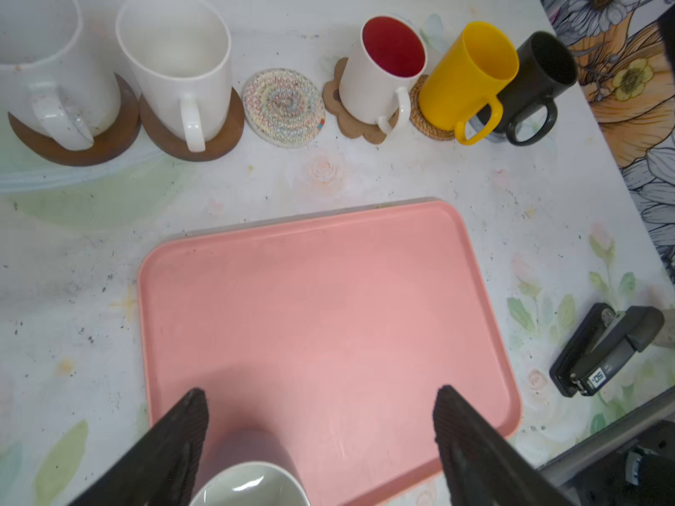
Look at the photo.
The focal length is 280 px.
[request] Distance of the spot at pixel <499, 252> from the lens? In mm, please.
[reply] About 411 mm.
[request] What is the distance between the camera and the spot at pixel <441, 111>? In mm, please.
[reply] It's 388 mm away.
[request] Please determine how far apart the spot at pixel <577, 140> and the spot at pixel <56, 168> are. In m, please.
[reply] Around 0.760 m, point to point.
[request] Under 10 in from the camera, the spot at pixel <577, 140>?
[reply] no
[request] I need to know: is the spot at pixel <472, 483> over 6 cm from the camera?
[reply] yes
